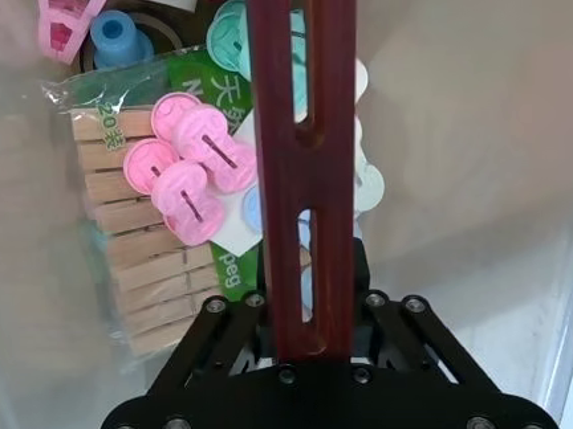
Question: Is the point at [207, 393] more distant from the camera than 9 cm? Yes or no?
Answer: yes

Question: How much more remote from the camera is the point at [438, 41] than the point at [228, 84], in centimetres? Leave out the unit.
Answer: 4.5

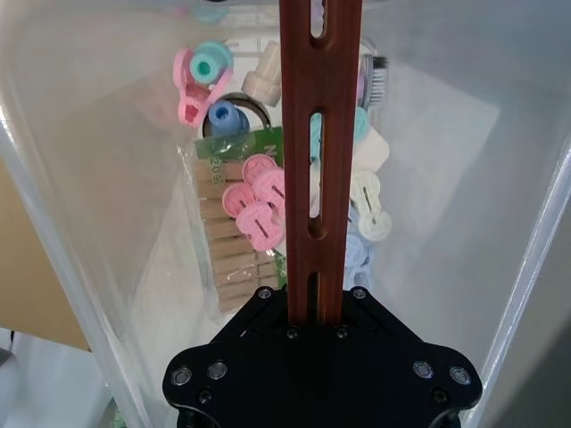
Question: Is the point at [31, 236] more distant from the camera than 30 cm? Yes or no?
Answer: yes

